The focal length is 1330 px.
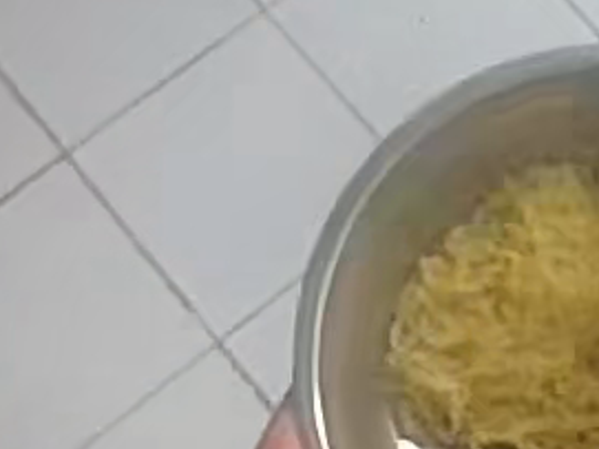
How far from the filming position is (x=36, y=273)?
154.9cm

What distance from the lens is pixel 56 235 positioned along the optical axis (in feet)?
5.116

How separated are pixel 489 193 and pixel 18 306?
1.060 metres

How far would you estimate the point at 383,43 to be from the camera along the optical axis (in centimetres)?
165.6

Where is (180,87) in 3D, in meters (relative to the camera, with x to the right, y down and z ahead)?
(-0.137, -0.159, 1.586)

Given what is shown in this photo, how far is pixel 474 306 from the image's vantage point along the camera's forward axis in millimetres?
545

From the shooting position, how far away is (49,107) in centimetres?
160.6

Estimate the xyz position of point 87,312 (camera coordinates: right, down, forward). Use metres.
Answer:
(-0.236, 0.101, 1.524)

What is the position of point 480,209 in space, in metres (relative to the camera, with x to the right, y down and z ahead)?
(0.078, -0.007, 0.566)

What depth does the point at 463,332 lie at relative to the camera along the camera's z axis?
542 millimetres

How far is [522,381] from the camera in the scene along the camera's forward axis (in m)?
0.536

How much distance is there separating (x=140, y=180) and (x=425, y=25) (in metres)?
0.398

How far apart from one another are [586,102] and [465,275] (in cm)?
9.1

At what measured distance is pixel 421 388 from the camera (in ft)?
1.773

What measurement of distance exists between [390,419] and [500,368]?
0.050 m

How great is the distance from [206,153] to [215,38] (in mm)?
144

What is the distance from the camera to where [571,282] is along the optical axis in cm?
55.7
